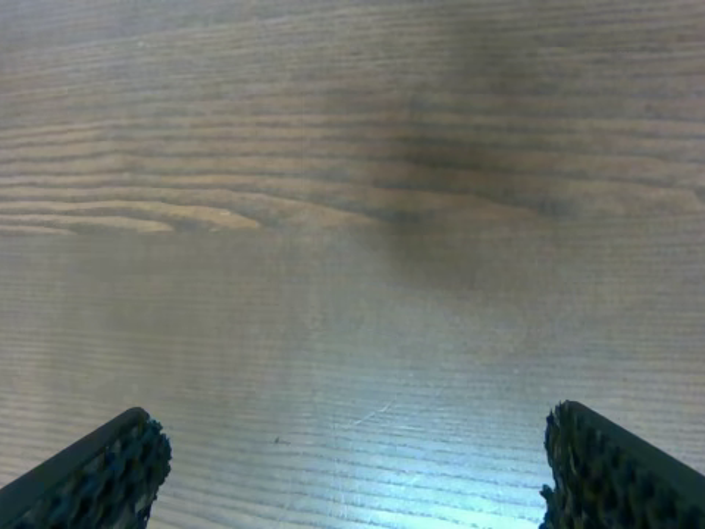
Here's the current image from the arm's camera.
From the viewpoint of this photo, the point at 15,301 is 32.2 centimeters away.
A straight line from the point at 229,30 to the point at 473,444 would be 29.8 centimeters long.
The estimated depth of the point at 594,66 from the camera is 26.4 centimeters.
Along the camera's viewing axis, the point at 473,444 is 25.0 centimeters out.
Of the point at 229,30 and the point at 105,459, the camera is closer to the point at 105,459.
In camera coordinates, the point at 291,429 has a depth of 27.1 centimeters.
